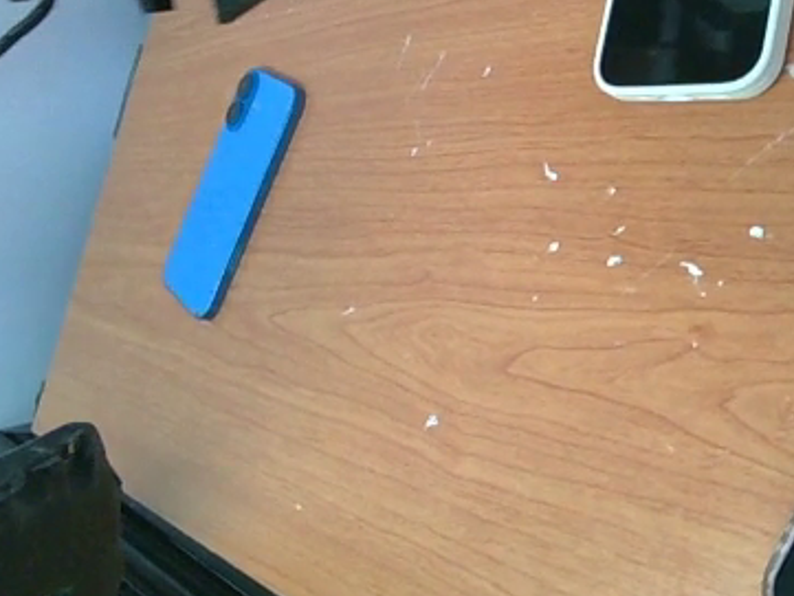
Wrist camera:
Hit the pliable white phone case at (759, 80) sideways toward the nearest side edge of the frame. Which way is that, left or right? Right
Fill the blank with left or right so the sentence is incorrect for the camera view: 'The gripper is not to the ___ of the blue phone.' Right
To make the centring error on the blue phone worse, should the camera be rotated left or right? Right
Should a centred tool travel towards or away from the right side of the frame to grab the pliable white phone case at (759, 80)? Towards
